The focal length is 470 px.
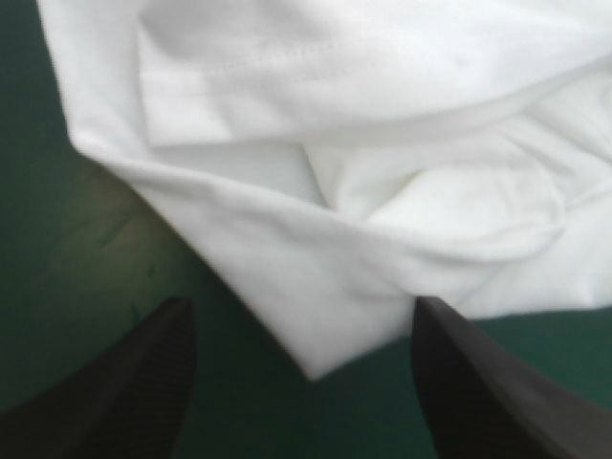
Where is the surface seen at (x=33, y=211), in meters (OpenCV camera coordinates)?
(-0.082, 0.002, 0.146)

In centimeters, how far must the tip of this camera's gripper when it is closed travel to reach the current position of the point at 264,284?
1.8

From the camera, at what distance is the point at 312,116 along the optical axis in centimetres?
11.6

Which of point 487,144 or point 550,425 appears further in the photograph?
point 487,144

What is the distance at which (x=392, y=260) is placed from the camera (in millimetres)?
120

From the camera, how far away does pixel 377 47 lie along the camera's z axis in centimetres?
11.1

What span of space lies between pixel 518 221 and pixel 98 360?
107 millimetres

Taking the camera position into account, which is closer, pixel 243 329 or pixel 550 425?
pixel 550 425

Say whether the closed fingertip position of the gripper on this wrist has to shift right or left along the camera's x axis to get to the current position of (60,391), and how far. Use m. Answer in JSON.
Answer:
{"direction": "left", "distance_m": 0.040}

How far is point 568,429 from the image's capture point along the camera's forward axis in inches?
2.55

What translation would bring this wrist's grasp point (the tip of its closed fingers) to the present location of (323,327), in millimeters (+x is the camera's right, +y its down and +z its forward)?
(4, 1, 8)

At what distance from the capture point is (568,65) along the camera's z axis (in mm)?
122

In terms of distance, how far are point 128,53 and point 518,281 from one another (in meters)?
0.129

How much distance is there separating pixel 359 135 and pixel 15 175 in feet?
0.343

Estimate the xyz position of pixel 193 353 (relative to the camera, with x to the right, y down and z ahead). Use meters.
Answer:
(-0.027, 0.036, 0.117)

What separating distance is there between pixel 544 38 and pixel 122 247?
132 mm

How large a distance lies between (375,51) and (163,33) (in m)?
0.056

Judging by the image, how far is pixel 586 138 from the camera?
131 millimetres

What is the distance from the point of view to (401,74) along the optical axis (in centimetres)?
11.1

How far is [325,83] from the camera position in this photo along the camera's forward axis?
113 millimetres

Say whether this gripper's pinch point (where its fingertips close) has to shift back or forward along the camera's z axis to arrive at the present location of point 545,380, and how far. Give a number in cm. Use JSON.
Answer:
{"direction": "back", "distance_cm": 4.0}

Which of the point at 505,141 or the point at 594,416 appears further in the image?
the point at 505,141

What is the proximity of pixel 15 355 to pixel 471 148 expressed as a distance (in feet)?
0.504

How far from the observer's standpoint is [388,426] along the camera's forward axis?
0.153 meters

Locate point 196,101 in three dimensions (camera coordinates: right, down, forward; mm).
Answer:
(-28, -28, 125)
